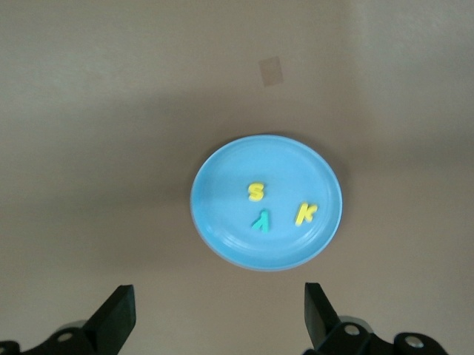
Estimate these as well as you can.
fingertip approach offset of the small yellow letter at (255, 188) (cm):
22
